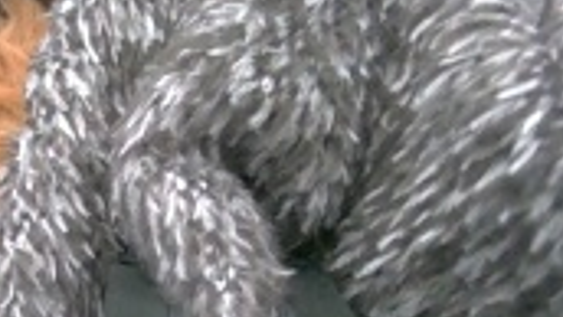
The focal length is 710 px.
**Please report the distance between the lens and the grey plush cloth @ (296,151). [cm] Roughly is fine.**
about 9 centimetres

